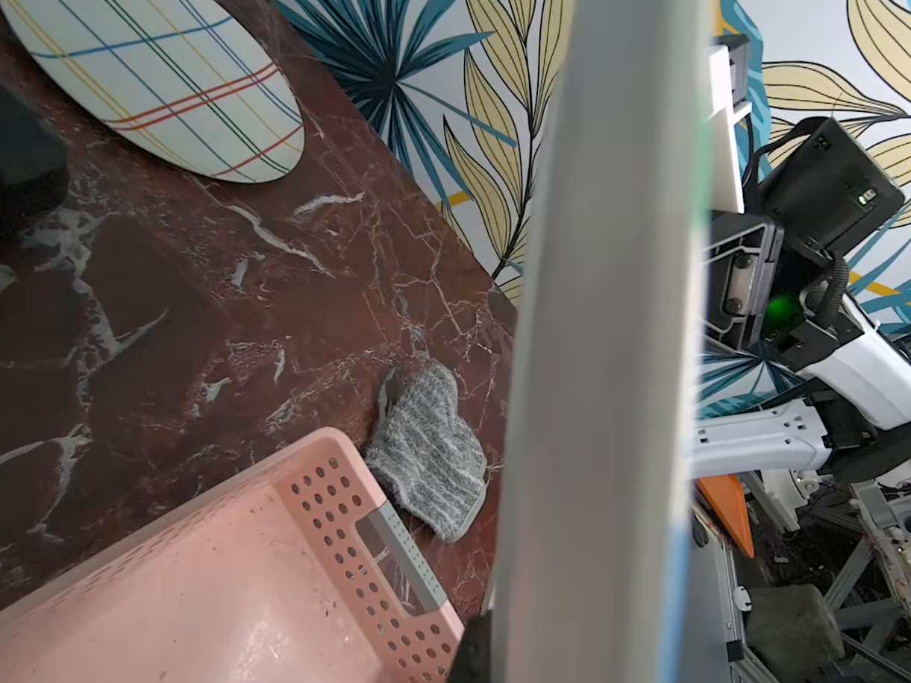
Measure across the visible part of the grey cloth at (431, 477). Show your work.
Physical span ≈ 18.2 cm
Opposite edges: (392, 369), (455, 541)
Span in the image = √((455 - 392)² + (541 - 369)²) = 183 px
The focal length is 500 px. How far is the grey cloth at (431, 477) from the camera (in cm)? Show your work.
Depth = focal length × physical span / span in the image = 500 × 18.2 / 183 = 49.7 cm
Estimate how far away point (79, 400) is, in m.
0.317
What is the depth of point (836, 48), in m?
0.594
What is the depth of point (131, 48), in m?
0.458
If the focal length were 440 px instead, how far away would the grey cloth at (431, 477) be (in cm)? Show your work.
Depth = focal length × physical span / span in the image = 440 × 18.2 / 183 = 43.8 cm
